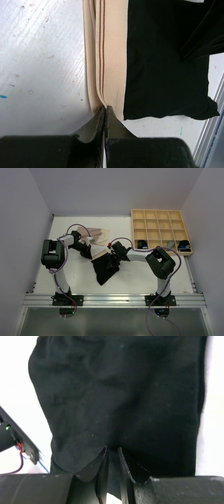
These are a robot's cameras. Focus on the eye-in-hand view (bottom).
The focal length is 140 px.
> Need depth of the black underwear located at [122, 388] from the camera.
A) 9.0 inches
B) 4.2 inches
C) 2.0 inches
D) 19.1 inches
B) 4.2 inches
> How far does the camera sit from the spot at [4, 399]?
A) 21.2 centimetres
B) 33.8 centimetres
B) 33.8 centimetres
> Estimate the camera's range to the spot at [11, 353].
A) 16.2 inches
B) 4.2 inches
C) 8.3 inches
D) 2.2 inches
C) 8.3 inches
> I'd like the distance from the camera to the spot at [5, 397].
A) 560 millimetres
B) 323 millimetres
B) 323 millimetres
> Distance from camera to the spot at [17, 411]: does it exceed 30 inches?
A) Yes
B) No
B) No
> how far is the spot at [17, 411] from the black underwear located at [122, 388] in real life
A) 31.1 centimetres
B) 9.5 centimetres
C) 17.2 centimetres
A) 31.1 centimetres
